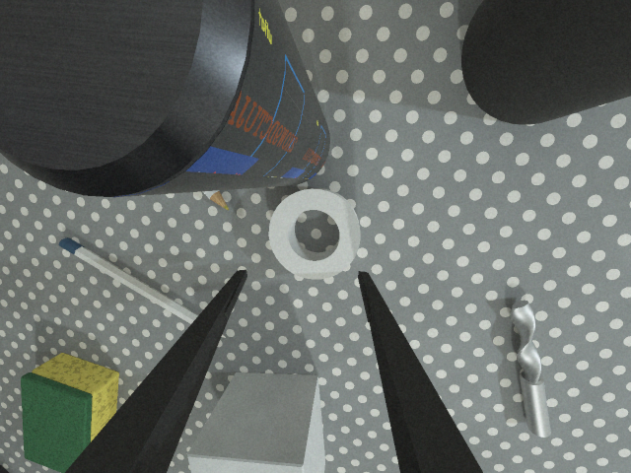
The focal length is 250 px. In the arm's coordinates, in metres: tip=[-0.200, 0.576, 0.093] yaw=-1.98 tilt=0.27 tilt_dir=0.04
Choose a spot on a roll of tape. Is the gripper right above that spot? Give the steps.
Roll of tape: pixel (306, 257)
Spot straight below the gripper: (303, 271)
Offset right in the image ~ 0.001 m
Offset up in the image ~ 0.008 m
Image right, in the arm's axes = (cos(yaw), sin(yaw)) = (cos(-1.98), sin(-1.98)) = (-0.398, -0.917)
Image up, in the arm's axes = (-sin(yaw), cos(yaw)) = (0.917, -0.398)
Move = offset right * image right + offset up * image up = 0.001 * (-0.398, -0.917) + 0.008 * (0.917, -0.398) = (0.007, -0.004) m
New position = tip + move = (-0.200, 0.576) + (0.007, -0.004) = (-0.193, 0.572) m
Distance to move = sqrt(0.007**2 + (-0.004)**2) = 0.008 m
Lined up (within 0.02 m)? 0.008 < 0.02, so yes
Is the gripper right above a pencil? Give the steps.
Pencil: pixel (128, 280)
Spot straight below the gripper: (303, 271)
Offset right in the image ~ -0.139 m
Offset up in the image ~ -0.020 m
Image right, in the arm's axes = (cos(yaw), sin(yaw)) = (cos(-1.98), sin(-1.98)) = (-0.398, -0.917)
Image up, in the arm's axes = (-sin(yaw), cos(yaw)) = (0.917, -0.398)
Move = offset right * image right + offset up * image up = -0.139 * (-0.398, -0.917) + (-0.020) * (0.917, -0.398) = (0.037, 0.135) m
New position = tip + move = (-0.200, 0.576) + (0.037, 0.135) = (-0.163, 0.711) m
Distance to move = sqrt(0.037**2 + 0.135**2) = 0.140 m
Lined up (within 0.02 m)? 0.140 >= 0.02, so no
